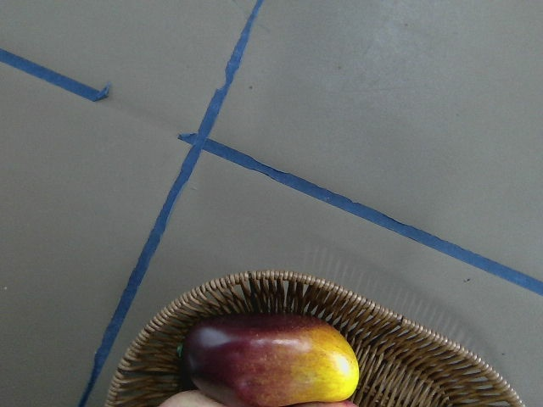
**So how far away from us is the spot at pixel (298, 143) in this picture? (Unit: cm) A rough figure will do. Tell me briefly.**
It's roughly 32 cm from the lens.

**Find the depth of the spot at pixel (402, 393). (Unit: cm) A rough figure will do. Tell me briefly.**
Approximately 30 cm.

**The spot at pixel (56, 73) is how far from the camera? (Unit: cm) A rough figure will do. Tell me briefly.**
I'd estimate 33 cm.

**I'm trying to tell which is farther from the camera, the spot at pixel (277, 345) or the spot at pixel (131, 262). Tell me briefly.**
The spot at pixel (131, 262) is more distant.

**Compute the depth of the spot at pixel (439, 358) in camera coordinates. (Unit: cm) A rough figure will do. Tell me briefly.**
I'd estimate 28 cm.

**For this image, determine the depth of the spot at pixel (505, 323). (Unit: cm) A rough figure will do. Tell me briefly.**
Close to 31 cm.

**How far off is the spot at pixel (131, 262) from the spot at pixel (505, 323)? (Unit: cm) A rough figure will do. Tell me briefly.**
Roughly 30 cm.

